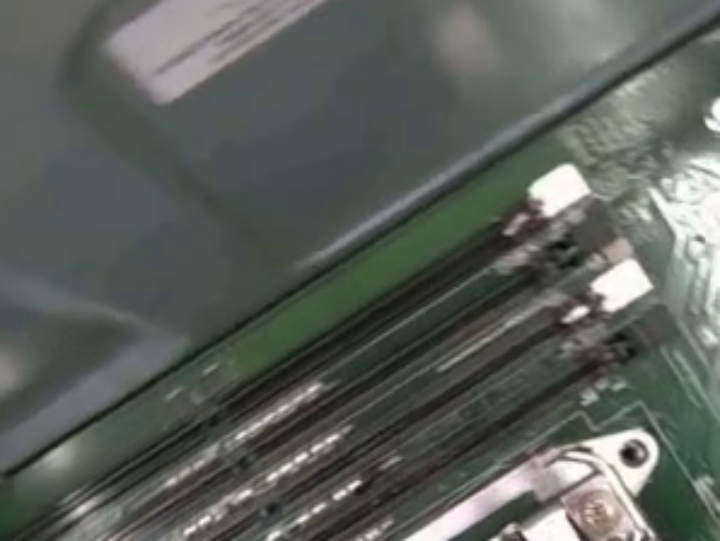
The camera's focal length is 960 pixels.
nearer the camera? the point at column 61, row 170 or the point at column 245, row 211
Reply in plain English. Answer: Between the point at column 61, row 170 and the point at column 245, row 211, the one more in the foreground is the point at column 61, row 170.
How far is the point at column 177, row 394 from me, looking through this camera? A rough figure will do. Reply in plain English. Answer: The point at column 177, row 394 sits 19 cm from the camera.
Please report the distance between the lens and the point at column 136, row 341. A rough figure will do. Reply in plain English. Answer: Judging by eye, the point at column 136, row 341 is 17 cm from the camera.
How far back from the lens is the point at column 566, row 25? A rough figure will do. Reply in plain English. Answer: The camera is separated from the point at column 566, row 25 by 15 cm.
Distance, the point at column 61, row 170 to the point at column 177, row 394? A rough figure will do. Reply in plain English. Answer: Measured in 3D, the distance from the point at column 61, row 170 to the point at column 177, row 394 is 10 cm.
